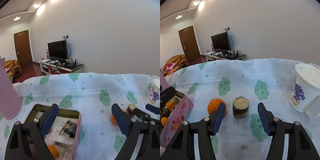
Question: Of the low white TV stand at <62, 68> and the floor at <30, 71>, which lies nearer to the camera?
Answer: The low white TV stand.

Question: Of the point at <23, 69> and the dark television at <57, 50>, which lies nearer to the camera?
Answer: The dark television at <57, 50>.

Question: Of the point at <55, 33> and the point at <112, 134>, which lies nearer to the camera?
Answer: The point at <112, 134>.

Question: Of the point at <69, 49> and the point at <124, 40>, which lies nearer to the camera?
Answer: The point at <124, 40>.

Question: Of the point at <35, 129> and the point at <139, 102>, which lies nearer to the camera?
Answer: The point at <35, 129>.

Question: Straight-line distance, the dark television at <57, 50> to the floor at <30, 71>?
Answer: About 1.95 metres.

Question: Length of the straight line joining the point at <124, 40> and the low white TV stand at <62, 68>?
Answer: About 1.23 metres.

